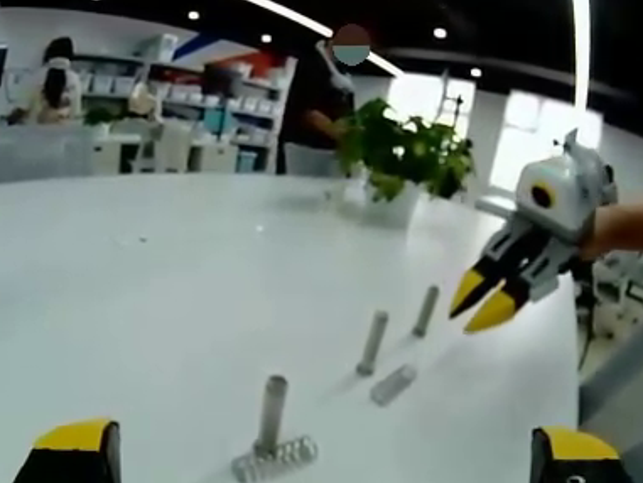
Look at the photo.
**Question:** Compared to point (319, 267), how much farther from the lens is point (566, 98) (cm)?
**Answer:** Roughly 314.9 cm.

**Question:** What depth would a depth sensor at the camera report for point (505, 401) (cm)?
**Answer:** Roughly 27.8 cm.

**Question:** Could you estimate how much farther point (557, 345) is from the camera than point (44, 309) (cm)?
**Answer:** Roughly 13.4 cm.

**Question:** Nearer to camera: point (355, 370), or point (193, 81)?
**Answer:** Point (355, 370).

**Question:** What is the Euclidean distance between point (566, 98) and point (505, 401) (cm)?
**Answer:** Roughly 503.7 cm.

